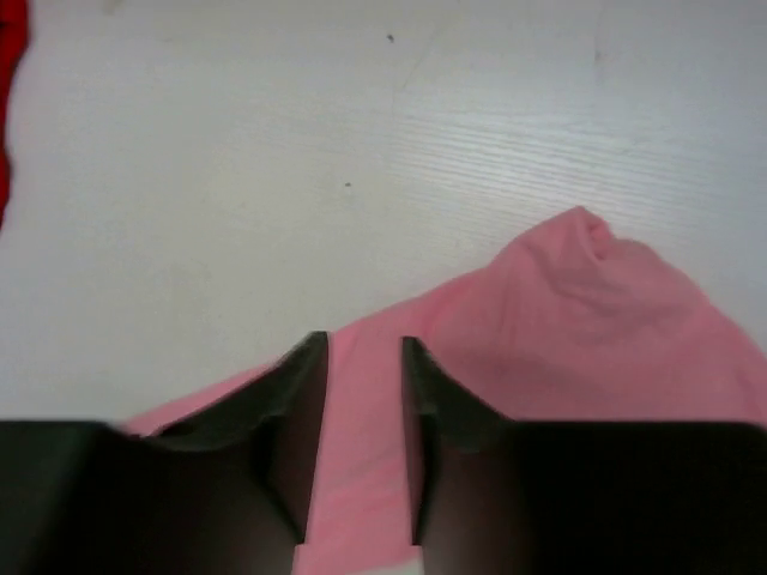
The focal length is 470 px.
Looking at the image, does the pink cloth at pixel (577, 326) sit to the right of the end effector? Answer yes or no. yes
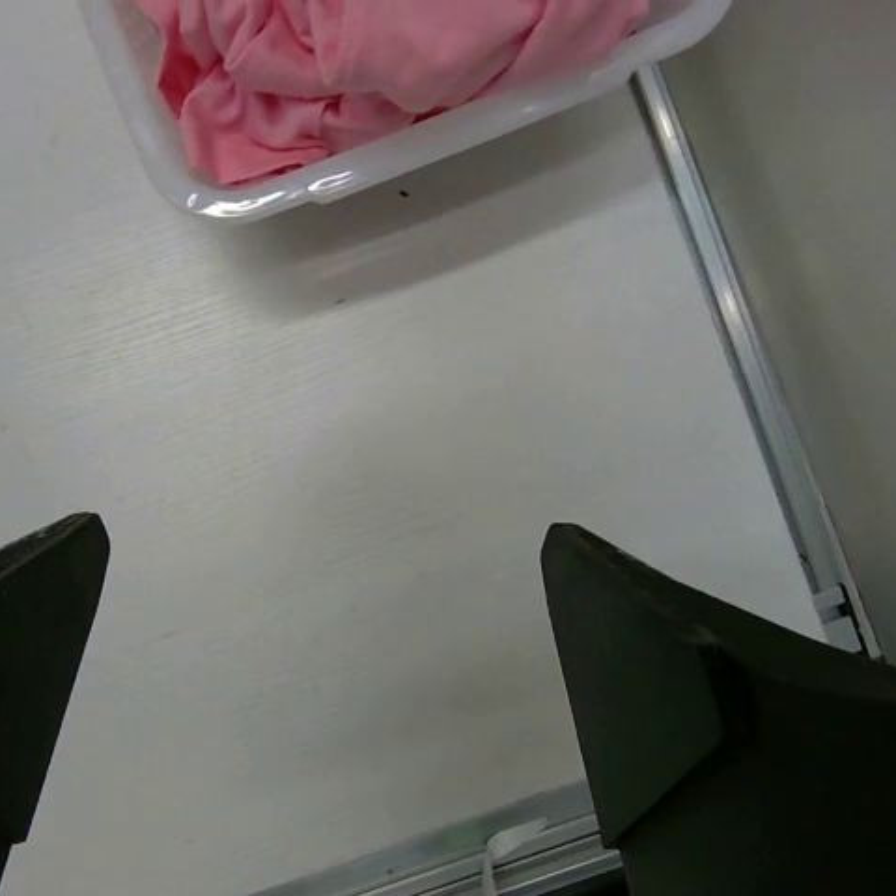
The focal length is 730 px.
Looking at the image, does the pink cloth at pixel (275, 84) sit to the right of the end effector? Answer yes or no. no
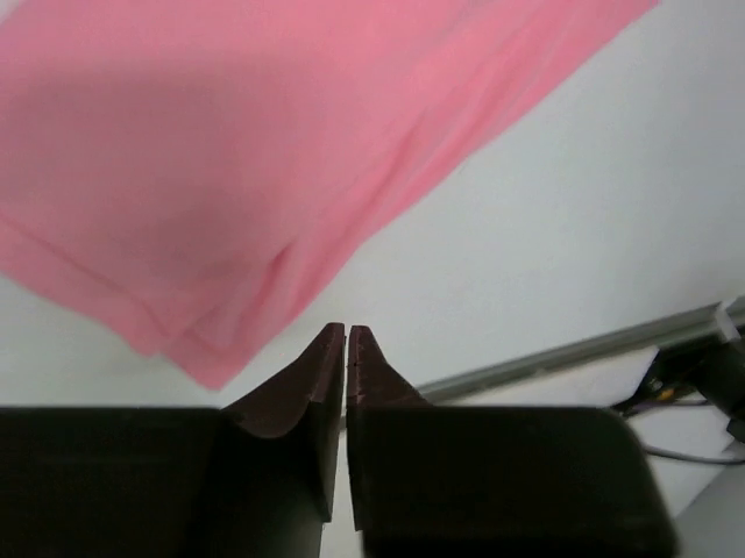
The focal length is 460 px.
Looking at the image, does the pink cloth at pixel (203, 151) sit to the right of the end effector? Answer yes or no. no
